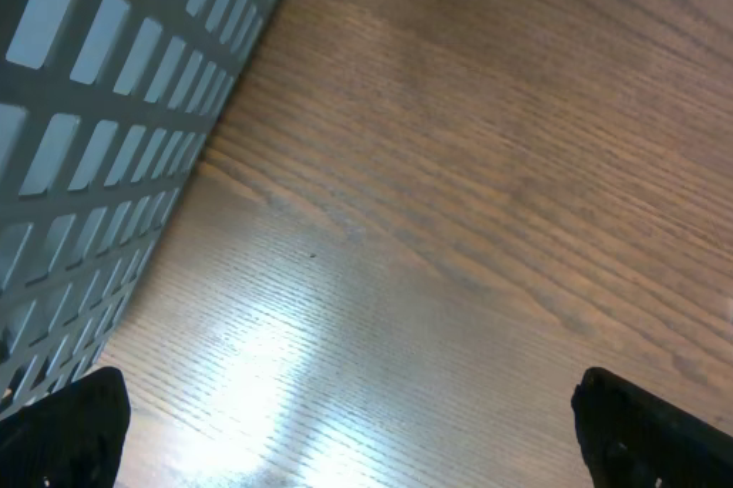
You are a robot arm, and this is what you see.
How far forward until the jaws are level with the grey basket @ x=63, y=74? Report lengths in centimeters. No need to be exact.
Looks like 6 cm.
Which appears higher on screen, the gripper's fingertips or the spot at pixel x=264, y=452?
The gripper's fingertips are higher in the frame.
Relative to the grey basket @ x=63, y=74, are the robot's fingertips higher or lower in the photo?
In the photo, the robot's fingertips appear lower than the grey basket @ x=63, y=74.
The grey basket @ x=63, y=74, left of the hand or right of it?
For the grey basket @ x=63, y=74, it's left.
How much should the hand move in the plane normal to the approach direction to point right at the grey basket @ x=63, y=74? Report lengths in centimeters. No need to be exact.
It's 8 cm to the left and 6 cm up.
